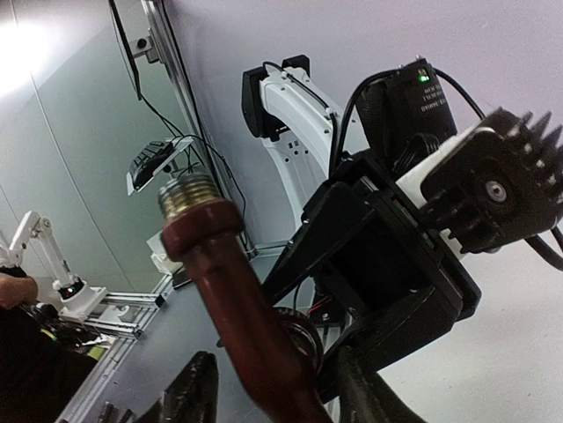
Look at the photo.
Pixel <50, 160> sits 108.9 cm from the camera.
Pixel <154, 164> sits 63.8 cm from the camera.
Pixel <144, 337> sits 67.4 cm from the camera.
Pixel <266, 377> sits 8.7 cm from the camera.
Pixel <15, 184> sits 125.8 cm from the camera.
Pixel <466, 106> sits 53.5 cm from the camera.
